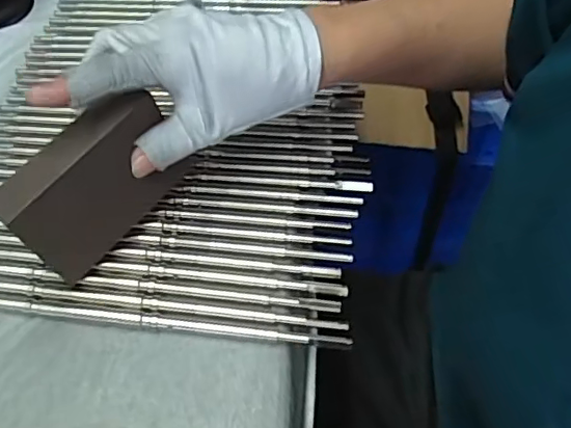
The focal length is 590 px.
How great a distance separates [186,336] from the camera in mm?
322

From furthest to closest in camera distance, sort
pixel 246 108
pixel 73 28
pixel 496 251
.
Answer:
pixel 73 28 → pixel 246 108 → pixel 496 251

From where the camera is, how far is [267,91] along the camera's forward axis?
0.989ft

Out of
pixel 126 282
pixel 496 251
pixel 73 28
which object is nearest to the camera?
pixel 496 251

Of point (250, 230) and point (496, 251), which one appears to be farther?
point (250, 230)

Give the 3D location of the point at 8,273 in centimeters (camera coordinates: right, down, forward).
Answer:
(-16.5, 3.6, 34.2)

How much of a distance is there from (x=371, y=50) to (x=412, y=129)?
0.340 metres

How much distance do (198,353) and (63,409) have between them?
0.073m

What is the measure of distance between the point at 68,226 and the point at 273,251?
11.5 centimetres

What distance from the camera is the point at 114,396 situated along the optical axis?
0.302 meters

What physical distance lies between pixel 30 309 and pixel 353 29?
240 millimetres

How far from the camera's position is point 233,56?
0.290 meters

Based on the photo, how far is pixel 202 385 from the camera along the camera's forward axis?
12.04 inches

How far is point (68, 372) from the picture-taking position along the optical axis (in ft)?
1.020

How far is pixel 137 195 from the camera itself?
12.60 inches

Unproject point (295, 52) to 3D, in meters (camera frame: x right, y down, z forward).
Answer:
(0.005, -0.084, 0.303)

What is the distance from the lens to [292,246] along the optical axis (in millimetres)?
345

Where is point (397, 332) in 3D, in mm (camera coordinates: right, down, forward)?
(85, 91, 484)

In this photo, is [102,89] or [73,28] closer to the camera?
[102,89]

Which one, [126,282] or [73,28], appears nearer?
[126,282]

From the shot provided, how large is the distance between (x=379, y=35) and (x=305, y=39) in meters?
0.049

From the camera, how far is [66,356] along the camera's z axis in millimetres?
317

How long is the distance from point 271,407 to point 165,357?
0.200ft
